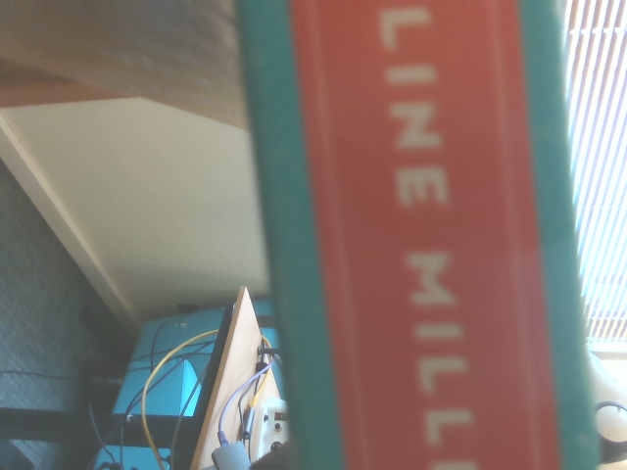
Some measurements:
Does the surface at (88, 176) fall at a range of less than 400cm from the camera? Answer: Yes.
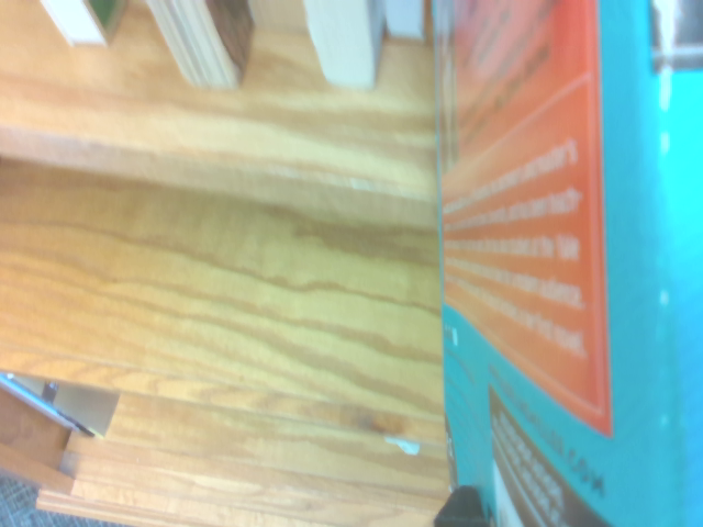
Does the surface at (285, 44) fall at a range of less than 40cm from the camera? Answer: Yes.
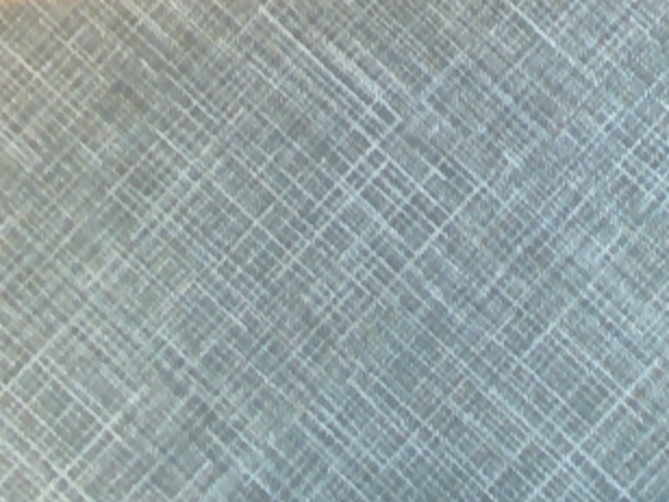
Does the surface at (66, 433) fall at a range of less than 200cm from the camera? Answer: Yes.
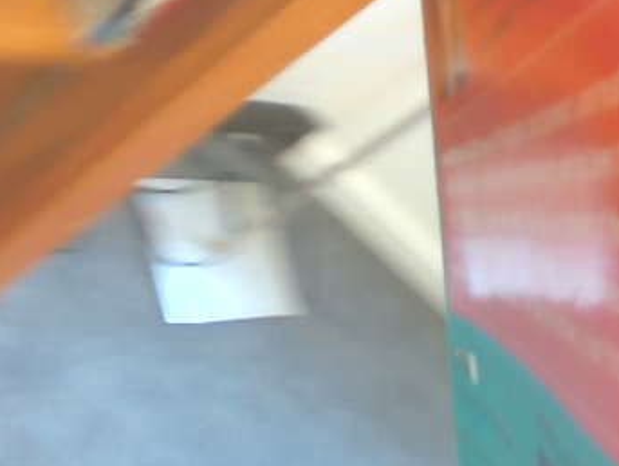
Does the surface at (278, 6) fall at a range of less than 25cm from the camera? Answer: No.
